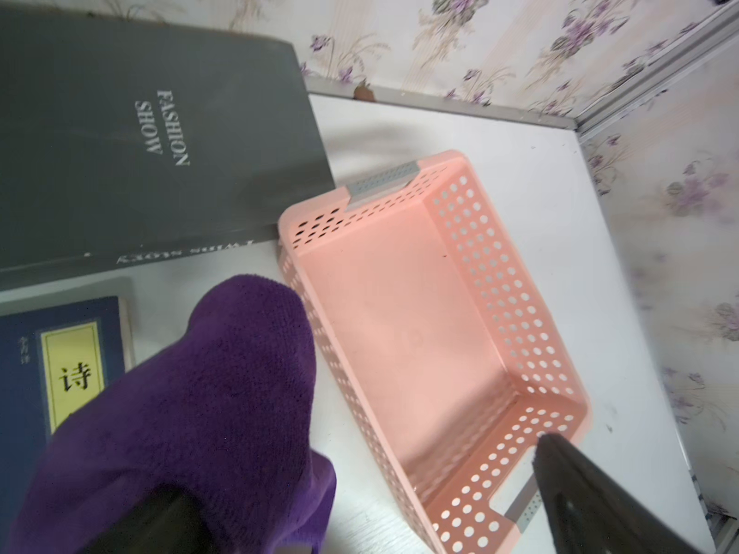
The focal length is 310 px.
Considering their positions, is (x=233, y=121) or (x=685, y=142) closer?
(x=233, y=121)

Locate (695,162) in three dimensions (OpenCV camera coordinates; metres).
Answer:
(0.565, -0.186, 0.498)

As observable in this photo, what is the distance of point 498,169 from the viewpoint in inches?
18.33

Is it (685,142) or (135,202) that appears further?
(685,142)

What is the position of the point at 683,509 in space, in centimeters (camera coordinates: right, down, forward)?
(49.2, 34.1, 45.7)

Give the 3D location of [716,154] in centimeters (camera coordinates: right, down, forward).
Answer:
(57.7, -19.0, 47.6)

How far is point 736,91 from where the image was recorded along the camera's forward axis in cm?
44.6

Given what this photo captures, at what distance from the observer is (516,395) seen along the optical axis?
0.38 m

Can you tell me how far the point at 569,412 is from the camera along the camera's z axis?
0.32m

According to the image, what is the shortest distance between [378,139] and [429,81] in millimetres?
138

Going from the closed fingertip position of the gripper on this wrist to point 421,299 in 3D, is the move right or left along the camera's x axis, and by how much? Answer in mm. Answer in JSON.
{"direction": "right", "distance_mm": 54}

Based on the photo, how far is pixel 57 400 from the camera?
21.6cm

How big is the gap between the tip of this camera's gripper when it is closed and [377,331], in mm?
227

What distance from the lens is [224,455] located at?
76mm

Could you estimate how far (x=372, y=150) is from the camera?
1.243 feet

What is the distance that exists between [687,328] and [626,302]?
146 mm

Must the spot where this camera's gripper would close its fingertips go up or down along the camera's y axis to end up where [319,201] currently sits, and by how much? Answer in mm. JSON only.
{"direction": "up", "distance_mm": 104}

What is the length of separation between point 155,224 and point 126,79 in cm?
11.0

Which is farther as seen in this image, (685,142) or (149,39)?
(685,142)

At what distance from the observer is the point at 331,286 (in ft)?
1.03

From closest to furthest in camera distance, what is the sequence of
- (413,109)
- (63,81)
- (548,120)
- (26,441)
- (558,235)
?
(26,441), (63,81), (413,109), (558,235), (548,120)

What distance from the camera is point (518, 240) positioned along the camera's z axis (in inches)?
17.59

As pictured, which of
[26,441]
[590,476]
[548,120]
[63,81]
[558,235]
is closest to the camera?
[590,476]

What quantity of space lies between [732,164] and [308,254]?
680mm

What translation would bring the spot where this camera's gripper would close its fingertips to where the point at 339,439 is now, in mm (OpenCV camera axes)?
(-32, 89, 192)

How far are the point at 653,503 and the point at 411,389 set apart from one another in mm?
443
